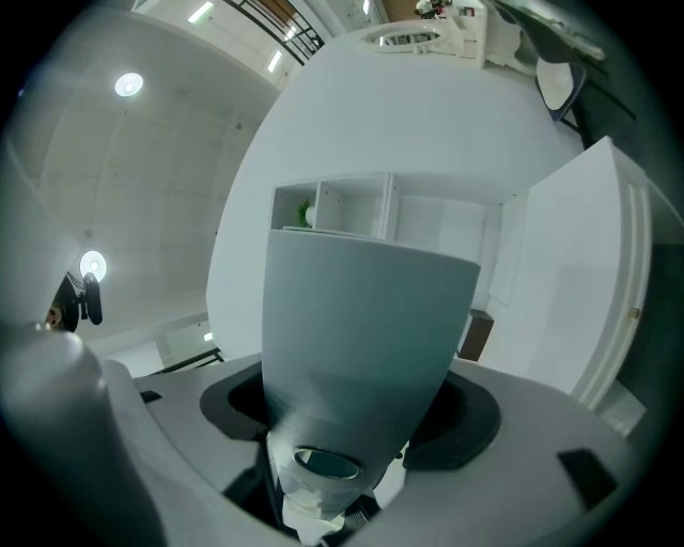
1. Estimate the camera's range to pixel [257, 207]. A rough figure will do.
4 ft
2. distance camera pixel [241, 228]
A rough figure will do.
4 ft
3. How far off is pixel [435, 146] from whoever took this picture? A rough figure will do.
2 ft
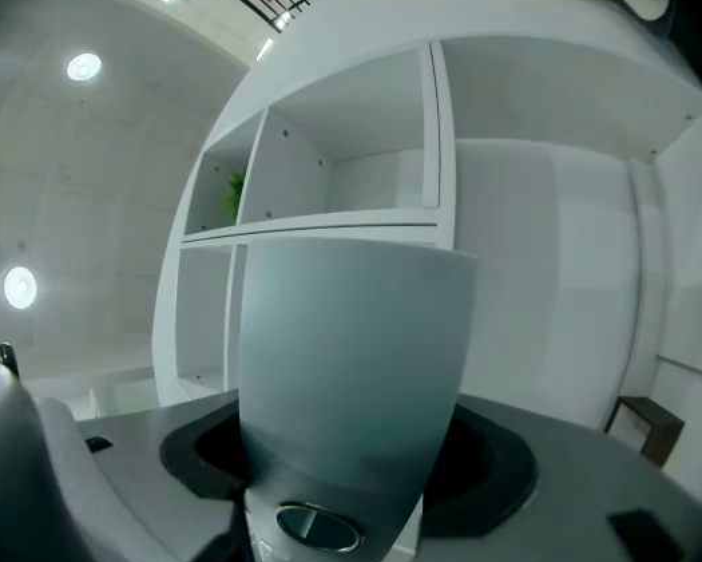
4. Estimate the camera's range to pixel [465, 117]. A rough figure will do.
1 ft
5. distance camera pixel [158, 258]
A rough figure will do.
8 ft
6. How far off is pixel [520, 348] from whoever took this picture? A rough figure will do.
1 ft
